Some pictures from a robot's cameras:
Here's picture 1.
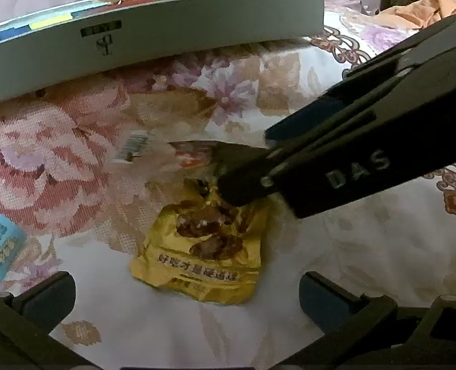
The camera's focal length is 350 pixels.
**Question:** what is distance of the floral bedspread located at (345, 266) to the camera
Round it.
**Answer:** Approx. 17 centimeters

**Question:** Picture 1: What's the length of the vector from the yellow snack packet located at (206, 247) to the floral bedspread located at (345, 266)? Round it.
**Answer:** Approx. 7 centimeters

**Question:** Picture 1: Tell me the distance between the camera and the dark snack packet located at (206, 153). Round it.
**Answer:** Approx. 19 centimeters

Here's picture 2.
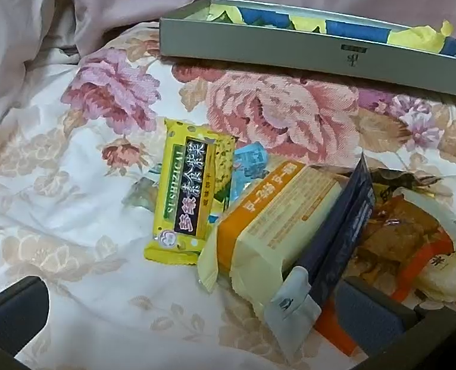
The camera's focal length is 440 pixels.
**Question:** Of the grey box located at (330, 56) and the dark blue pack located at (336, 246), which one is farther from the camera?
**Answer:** The grey box

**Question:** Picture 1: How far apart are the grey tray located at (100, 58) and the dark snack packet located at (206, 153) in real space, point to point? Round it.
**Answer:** Approx. 8 centimeters

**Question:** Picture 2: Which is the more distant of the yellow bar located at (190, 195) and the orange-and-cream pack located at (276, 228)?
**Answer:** The yellow bar

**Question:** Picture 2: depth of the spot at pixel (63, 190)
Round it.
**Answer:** Approx. 35 centimeters

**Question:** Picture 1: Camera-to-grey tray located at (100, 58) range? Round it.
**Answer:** Approx. 18 centimeters

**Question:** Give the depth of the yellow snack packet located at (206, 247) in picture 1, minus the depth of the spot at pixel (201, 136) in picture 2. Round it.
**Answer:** -15 centimeters

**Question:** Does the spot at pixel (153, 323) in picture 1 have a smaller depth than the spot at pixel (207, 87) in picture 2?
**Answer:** Yes

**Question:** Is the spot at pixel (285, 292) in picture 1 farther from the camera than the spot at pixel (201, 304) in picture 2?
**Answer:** No

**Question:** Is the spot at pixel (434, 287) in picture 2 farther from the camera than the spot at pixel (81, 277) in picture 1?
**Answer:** Yes

